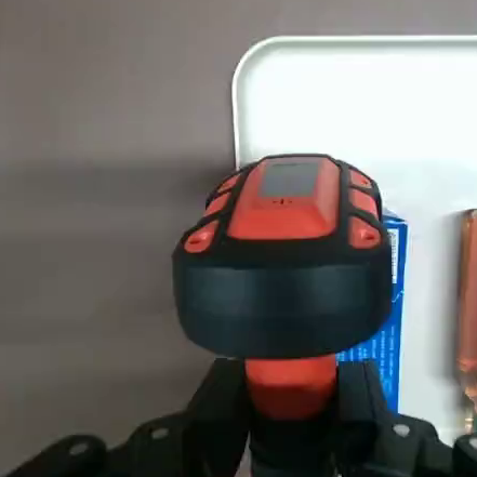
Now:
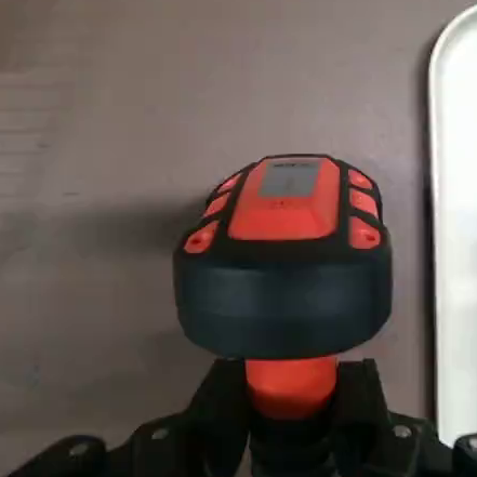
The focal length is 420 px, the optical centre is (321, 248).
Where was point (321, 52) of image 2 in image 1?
[156, 66]
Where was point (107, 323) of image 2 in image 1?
[2, 267]
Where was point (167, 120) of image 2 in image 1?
[39, 113]
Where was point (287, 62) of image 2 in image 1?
[130, 72]
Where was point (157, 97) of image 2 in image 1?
[30, 95]
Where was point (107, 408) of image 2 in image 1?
[6, 331]
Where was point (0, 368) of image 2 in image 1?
out of view
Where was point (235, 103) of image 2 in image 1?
[91, 103]
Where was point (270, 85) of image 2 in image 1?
[118, 91]
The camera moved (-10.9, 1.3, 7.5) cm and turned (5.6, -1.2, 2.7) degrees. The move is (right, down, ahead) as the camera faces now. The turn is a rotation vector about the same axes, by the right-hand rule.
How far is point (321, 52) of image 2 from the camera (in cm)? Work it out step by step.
Same point in image 1: (156, 66)
Lens distortion: small
Without the rotation = (156, 66) rotated by (-5.6, 1.2, -2.7) degrees = (165, 121)
Parallax in x = 165 − 321 = -156 px
Pixels from centre = 165 − 321 = -156 px
Depth = (focal length × move right − pixels from centre × move ahead) ÷ parallax = (420 × (-10.9) − (-156) × 7.5) ÷ (-156) = (-4578 − (-1170)) ÷ (-156) = -3408 ÷ (-156) = 21.8 cm
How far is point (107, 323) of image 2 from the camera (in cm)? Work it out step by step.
Same point in image 1: (2, 267)
Lens distortion: small
Without the rotation = (2, 267) rotated by (-5.6, 1.2, -2.7) degrees = (14, 323)
Parallax in x = 14 − 107 = -93 px
Pixels from centre = 14 − 321 = -307 px
Depth = (focal length × move right − pixels from centre × move ahead) ÷ parallax = (420 × (-10.9) − (-307) × 7.5) ÷ (-93) = (-4578 − (-2302.5)) ÷ (-93) = -2275.5 ÷ (-93) = 24.5 cm
